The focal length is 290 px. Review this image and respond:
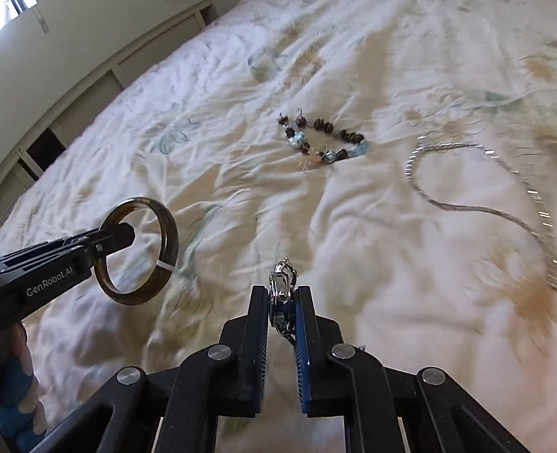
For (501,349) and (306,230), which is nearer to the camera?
(501,349)

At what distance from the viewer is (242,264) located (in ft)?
0.739

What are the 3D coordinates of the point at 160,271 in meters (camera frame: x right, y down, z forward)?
(-0.071, 0.027, 0.167)

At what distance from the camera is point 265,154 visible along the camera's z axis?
0.271 metres

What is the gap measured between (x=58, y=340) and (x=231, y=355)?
262 mm

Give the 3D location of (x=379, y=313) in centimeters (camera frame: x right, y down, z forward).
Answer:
(6.3, 5.4, 17.0)

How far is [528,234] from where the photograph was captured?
145 mm

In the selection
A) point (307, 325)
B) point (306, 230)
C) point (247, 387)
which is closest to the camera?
point (247, 387)

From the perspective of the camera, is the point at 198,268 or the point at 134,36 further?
the point at 134,36

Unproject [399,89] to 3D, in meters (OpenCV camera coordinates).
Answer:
(0.140, -0.158, 0.294)

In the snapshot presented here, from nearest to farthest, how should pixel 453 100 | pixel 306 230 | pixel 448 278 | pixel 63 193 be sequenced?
1. pixel 448 278
2. pixel 306 230
3. pixel 453 100
4. pixel 63 193

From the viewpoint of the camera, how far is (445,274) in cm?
16.6

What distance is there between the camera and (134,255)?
0.245 m

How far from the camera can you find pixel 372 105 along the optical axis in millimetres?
284

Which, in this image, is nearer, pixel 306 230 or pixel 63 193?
pixel 306 230

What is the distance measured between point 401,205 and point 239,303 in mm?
142

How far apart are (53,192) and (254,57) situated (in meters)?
0.495

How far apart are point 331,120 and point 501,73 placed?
25.3 cm

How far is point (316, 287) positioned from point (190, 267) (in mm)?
103

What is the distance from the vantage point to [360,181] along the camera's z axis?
23.2 cm

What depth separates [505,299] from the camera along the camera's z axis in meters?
0.135

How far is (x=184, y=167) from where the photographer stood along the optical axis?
0.310 metres

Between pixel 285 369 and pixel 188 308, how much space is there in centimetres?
9.1
